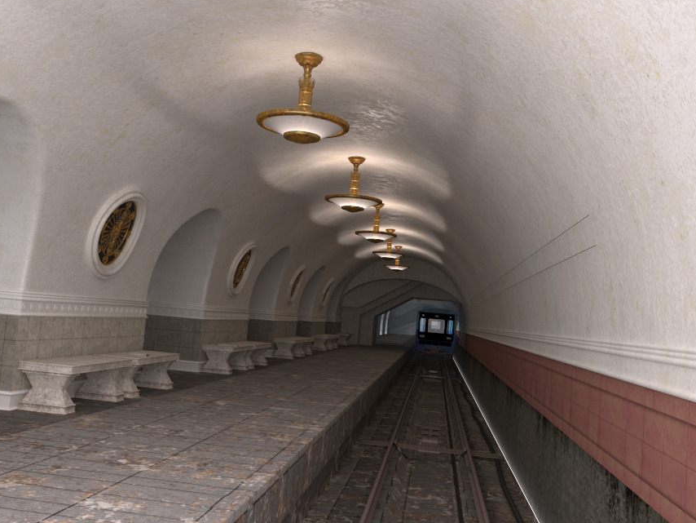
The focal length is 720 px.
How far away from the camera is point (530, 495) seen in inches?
385

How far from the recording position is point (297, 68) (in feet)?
26.9

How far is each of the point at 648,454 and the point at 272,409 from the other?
551 cm

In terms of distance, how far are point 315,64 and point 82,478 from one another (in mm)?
4839

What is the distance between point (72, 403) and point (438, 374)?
28.2 meters

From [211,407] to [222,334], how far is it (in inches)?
232

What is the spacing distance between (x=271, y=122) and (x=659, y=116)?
4.63m

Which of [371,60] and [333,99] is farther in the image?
[333,99]

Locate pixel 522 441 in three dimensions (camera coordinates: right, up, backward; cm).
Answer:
(262, -271, -1101)

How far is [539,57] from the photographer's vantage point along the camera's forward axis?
4.94 metres

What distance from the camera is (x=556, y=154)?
5.94 m

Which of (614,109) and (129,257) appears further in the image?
(129,257)

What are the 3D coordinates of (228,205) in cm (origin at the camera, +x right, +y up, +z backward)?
(-206, 97, -1238)

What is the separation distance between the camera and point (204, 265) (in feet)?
43.9

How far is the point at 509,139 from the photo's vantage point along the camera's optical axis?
7052 millimetres

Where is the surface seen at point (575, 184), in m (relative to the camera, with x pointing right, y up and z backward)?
(1.81, 0.61, -5.78)

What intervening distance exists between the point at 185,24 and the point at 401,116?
3.46 meters

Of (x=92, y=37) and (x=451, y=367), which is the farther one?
(x=451, y=367)

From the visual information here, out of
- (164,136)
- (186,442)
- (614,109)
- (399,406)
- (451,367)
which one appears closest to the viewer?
(614,109)

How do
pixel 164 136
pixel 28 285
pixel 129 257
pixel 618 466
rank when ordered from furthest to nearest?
pixel 129 257, pixel 164 136, pixel 28 285, pixel 618 466

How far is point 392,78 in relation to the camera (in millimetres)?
7939

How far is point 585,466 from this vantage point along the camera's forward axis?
21.4ft

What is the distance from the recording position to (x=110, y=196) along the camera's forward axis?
8666 mm
